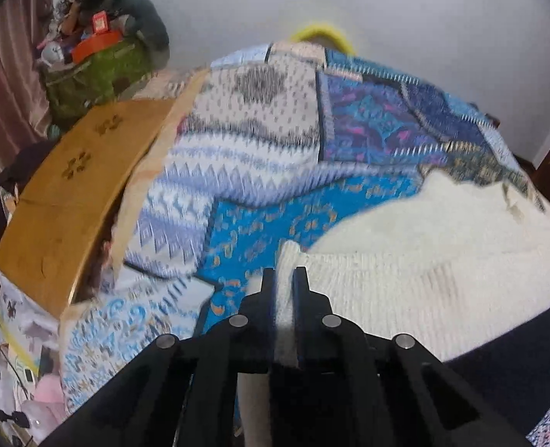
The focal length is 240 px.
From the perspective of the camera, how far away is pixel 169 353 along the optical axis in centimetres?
6.3

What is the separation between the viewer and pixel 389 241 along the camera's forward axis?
156 millimetres

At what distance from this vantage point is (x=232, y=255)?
25.6 cm

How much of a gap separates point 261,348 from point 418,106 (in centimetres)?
52.3

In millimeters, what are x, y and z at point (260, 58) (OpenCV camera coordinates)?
(-34, -334, 399)

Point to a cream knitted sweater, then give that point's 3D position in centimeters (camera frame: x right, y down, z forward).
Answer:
(419, 259), at (9.8, 2.5, 13.9)

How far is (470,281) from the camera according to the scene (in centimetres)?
11.8

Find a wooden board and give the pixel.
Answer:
[68, 194]

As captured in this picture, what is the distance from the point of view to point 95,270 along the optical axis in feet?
0.868

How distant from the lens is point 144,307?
172 millimetres

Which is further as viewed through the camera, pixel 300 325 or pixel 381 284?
pixel 381 284

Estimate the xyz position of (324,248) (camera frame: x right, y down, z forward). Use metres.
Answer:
(0.034, 0.017, 0.162)

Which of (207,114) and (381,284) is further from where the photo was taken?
(207,114)

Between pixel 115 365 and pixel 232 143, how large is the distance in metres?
0.296

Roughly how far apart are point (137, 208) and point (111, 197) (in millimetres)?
112

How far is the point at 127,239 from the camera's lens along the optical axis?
0.710ft

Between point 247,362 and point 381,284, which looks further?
point 381,284

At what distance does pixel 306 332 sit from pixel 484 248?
0.549ft

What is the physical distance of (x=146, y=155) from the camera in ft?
1.123
